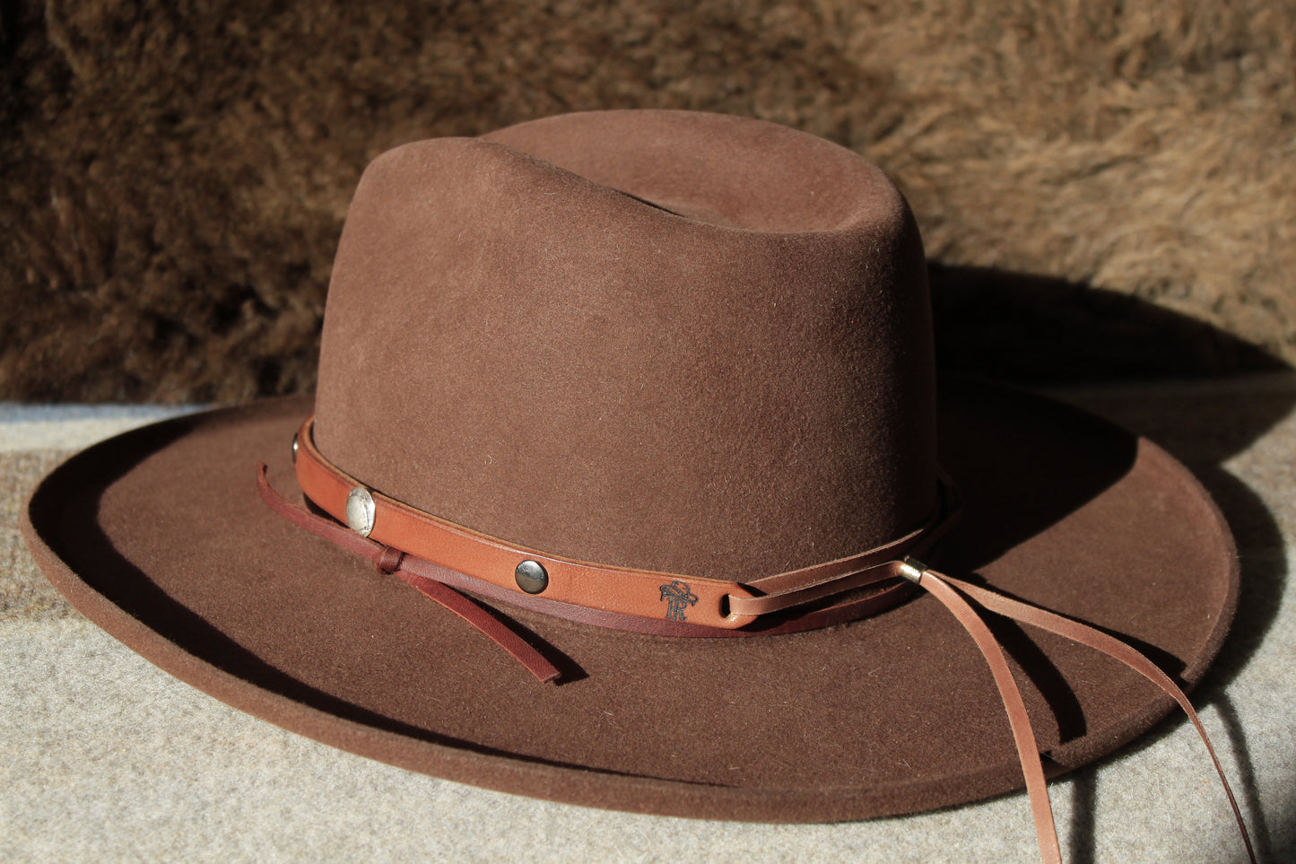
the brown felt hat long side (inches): 14.0
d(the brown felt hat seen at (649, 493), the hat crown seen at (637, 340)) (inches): 1.8
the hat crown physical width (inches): 7.2
